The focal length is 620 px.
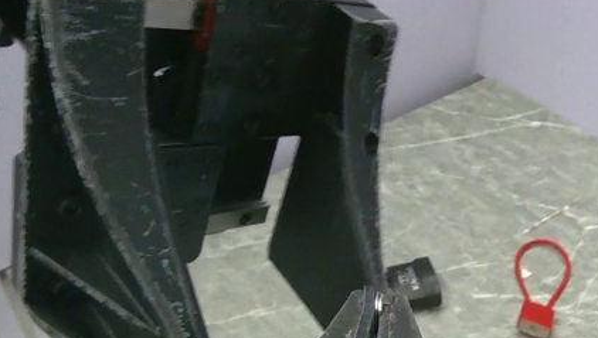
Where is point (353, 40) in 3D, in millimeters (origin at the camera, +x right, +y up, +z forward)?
(17, 39, 193)

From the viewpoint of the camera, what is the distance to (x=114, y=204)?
155 mm

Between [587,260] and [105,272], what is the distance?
2.005ft

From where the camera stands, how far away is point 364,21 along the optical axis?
19.5 cm

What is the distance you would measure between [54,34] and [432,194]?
659 mm

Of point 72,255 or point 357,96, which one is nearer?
point 72,255

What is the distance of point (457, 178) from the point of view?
2.568 feet

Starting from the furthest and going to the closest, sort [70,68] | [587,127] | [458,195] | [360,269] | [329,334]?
[587,127] → [458,195] → [360,269] → [70,68] → [329,334]

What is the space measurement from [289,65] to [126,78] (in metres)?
0.060

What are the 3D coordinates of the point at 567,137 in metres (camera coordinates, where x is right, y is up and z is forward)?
(0.379, 0.046, 0.830)

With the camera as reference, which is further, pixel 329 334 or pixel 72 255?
pixel 72 255

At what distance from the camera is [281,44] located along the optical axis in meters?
0.195

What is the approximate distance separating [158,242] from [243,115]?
0.055m

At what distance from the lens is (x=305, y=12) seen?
0.194 meters

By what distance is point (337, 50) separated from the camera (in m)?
0.198

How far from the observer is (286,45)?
196mm

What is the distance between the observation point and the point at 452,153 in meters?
0.823

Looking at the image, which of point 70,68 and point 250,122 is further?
point 250,122

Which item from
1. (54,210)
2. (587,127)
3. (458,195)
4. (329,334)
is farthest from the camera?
(587,127)

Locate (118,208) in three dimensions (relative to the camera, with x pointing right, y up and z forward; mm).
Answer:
(-42, -10, 156)

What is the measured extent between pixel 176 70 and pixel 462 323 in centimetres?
50.1

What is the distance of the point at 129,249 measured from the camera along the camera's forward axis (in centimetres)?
15.9

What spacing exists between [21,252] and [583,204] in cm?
69.0
